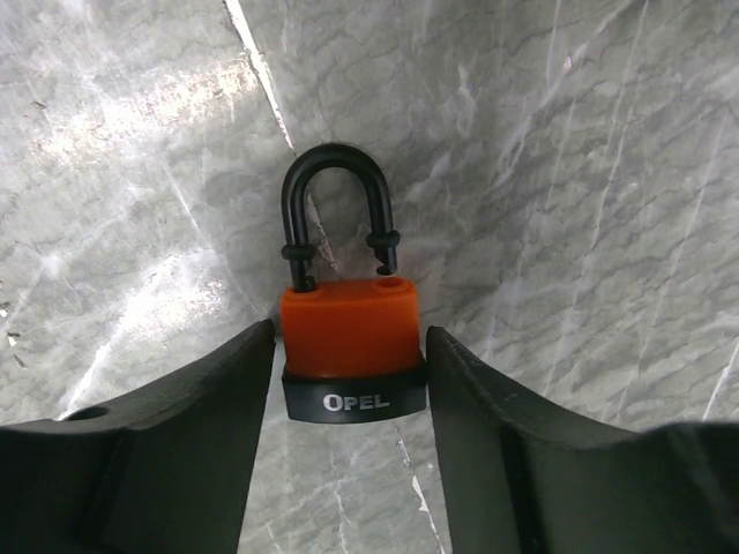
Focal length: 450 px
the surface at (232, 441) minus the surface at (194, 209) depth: -3 centimetres.
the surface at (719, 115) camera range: 14 centimetres.
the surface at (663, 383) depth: 18 centimetres.
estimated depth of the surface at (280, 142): 13 centimetres.
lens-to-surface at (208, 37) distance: 12 centimetres.
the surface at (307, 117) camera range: 13 centimetres.
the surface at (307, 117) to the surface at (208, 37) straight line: 3 centimetres.
